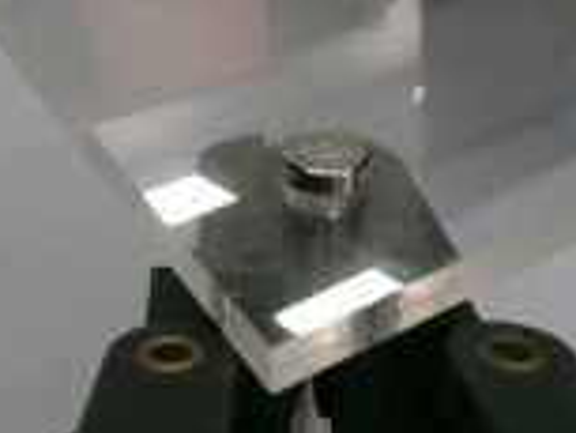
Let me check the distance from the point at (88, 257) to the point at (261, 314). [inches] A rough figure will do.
approx. 3 inches
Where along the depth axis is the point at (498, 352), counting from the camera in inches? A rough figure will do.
approx. 3 inches
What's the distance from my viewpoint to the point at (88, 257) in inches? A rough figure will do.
approx. 6 inches
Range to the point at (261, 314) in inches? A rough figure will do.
approx. 3 inches
